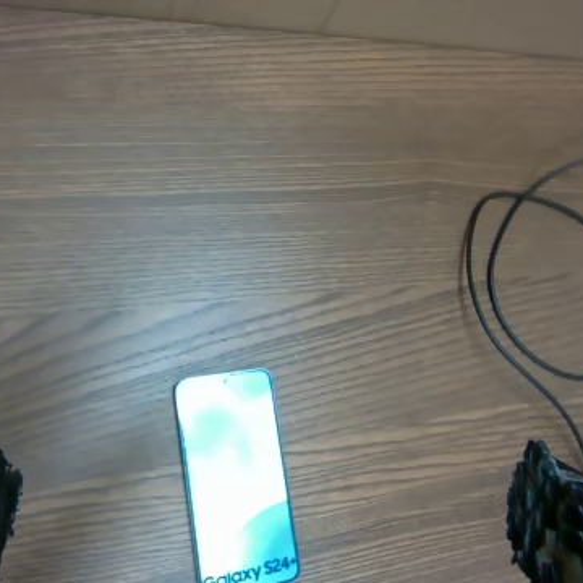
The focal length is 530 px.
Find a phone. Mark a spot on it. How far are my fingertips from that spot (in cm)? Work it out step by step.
Where the fingertips would meet: pixel (264, 479), depth ≈ 9.5 cm
Phone: pixel (242, 517), depth ≈ 38.8 cm
Forward = object depth - fingertip depth = 38.8 - 9.5 = 29.3 cm
Right of the fingertips ≈ -2.0 cm
Down from the fingertips ≈ 13.2 cm
Total distance = √(forward² + right² + down²) = √(29.3² + (-2.0)² + 13.2²) = 32.2 cm
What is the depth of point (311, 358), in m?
0.439
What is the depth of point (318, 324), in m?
0.447
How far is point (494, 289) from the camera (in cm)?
51.2
